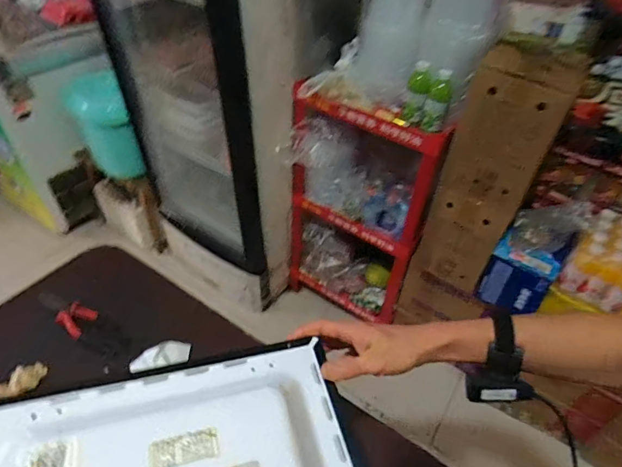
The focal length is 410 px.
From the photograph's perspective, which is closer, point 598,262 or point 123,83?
point 598,262

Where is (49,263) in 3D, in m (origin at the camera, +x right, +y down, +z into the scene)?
(-1.275, 0.146, 2.088)

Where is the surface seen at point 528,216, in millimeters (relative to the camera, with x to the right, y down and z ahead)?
(601, -46, 1108)

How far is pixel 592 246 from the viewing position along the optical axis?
3.391 ft

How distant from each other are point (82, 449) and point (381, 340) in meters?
0.291

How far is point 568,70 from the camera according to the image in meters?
0.980

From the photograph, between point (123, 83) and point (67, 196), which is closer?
point (123, 83)

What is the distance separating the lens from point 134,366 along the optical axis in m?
0.725

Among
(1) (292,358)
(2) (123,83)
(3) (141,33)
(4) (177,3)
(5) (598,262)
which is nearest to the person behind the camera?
(1) (292,358)

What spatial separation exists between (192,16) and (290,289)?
1029mm

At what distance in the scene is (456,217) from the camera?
3.754 ft

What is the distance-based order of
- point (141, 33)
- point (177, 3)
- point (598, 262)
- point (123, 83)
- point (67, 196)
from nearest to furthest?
point (598, 262)
point (177, 3)
point (141, 33)
point (123, 83)
point (67, 196)

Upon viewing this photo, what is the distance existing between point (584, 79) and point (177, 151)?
127.5cm

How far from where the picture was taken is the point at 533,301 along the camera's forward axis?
45.38 inches

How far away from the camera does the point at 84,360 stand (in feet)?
2.505

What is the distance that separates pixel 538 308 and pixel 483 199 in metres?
0.367

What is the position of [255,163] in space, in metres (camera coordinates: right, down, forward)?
(-0.171, -0.221, 1.310)

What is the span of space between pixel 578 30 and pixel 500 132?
385 millimetres

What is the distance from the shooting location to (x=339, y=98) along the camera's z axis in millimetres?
1171

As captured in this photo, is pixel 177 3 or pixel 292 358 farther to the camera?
pixel 177 3

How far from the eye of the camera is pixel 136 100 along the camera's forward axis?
1505mm

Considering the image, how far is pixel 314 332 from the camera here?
485 mm

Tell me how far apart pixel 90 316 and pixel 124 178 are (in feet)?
3.471
